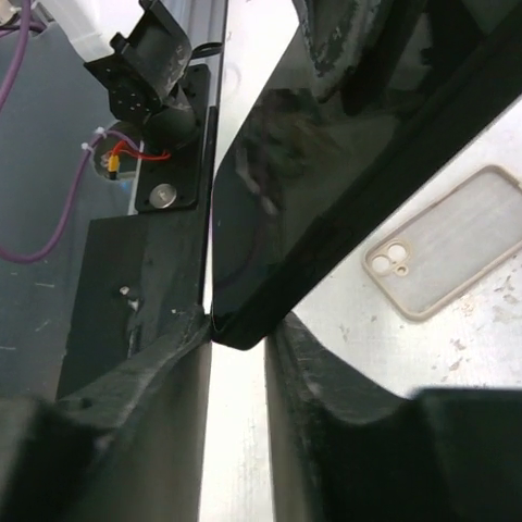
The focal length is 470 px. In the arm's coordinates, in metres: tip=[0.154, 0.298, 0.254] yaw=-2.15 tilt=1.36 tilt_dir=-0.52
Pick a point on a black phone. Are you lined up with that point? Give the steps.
Black phone: pixel (353, 129)
Where the gripper would land, going straight down: (237, 318)
Error right in the image ~ 0.042 m
Error up in the image ~ 0.013 m
Image right, in the arm's axes = (cos(yaw), sin(yaw)) = (cos(-2.15), sin(-2.15)) = (-0.547, -0.837)
Image up, in the arm's axes = (-sin(yaw), cos(yaw)) = (0.837, -0.547)
Move = error right * image right + error up * image up = 0.042 * (-0.547, -0.837) + 0.013 * (0.837, -0.547) = (-0.012, -0.042) m
New position = tip + move = (0.154, 0.298) + (-0.012, -0.042) = (0.142, 0.256) m
Length of the move = sqrt((-0.012)**2 + (-0.042)**2) = 0.044 m
Lined up (within 0.02 m)? 0.044 >= 0.02, so no
